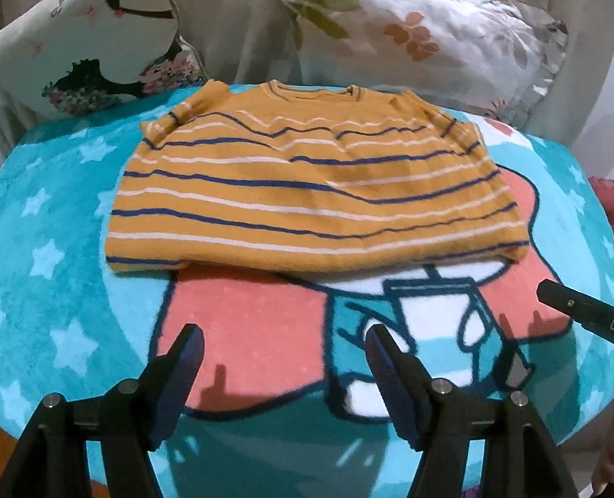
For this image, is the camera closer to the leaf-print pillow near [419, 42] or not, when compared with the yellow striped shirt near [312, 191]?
no
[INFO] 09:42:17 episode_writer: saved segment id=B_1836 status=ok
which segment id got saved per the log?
The saved segment id is B_1836.
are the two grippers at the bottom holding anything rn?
No, both grippers are open and empty, with nothing between their fingers.
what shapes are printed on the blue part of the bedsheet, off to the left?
Light-colored stars are printed on it.
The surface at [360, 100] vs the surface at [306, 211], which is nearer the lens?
surface at [306, 211]
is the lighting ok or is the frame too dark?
Well lit, not too dark
